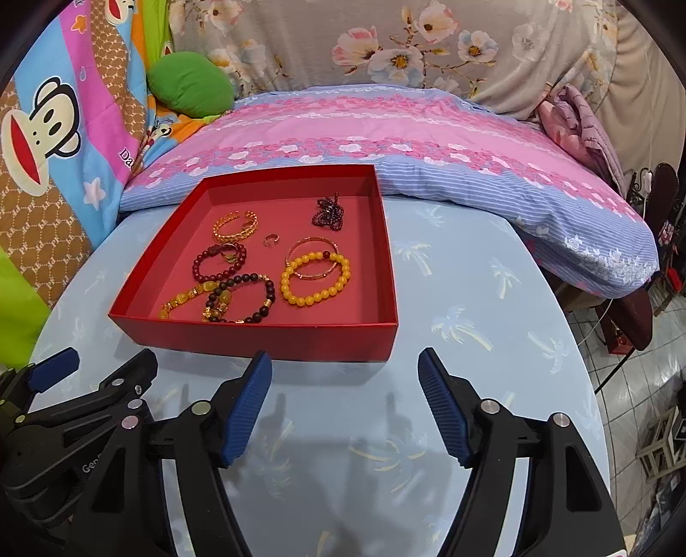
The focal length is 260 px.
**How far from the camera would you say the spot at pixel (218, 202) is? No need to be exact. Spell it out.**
Three hundred forty-six millimetres

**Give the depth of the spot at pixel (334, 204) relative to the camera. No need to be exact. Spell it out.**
Three hundred eleven millimetres

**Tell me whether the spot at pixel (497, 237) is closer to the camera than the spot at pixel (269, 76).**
Yes

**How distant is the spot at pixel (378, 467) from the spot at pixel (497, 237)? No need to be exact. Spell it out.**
Two hundred eighty-eight millimetres

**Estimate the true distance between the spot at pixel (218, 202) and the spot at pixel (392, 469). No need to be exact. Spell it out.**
Three hundred eighty-five millimetres

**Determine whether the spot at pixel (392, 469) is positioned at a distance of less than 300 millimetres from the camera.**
Yes

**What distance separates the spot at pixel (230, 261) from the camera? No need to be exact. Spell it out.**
Two hundred sixty-seven millimetres

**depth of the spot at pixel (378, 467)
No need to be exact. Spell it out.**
One hundred forty-two millimetres

